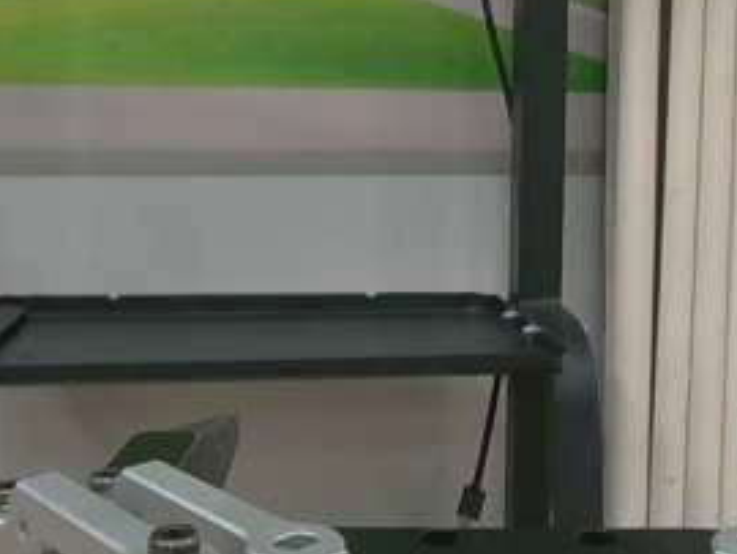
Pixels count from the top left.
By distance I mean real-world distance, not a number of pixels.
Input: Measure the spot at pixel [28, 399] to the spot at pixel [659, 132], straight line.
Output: 64.1cm
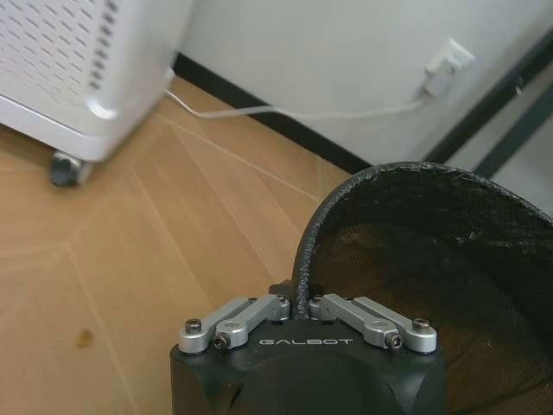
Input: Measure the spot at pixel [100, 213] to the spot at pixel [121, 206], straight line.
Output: 3.6cm
